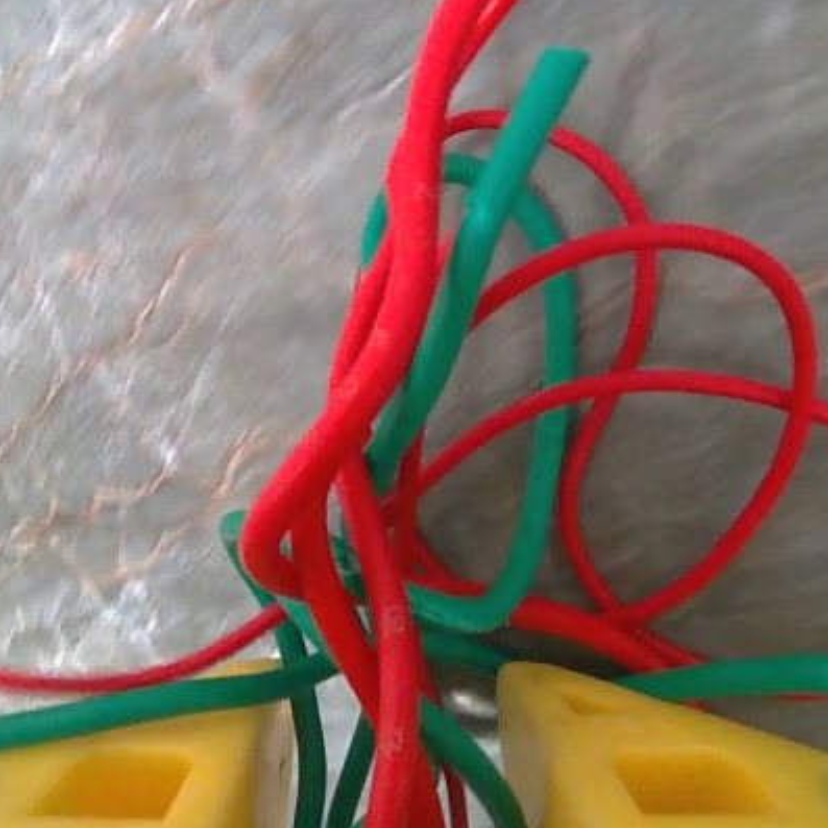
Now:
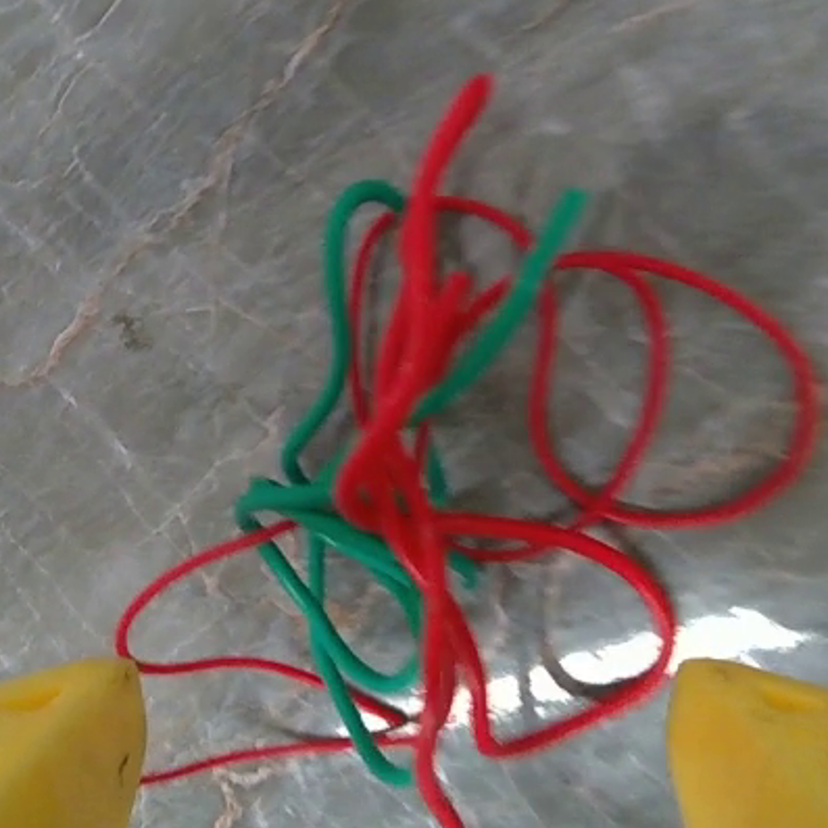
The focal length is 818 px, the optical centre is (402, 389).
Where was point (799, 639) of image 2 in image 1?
out of view
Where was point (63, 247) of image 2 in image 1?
out of view
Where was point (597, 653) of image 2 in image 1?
out of view
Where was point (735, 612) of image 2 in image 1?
out of view
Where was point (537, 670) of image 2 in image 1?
out of view
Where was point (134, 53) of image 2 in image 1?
out of view
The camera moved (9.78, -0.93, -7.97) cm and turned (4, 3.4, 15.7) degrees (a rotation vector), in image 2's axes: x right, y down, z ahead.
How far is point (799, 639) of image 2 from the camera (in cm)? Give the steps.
Same point in image 1: out of view, so can't triangulate
Estimated depth ≈ 11.7 cm
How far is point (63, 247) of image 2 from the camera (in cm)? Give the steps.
Same point in image 1: out of view, so can't triangulate
Estimated depth ≈ 14.8 cm
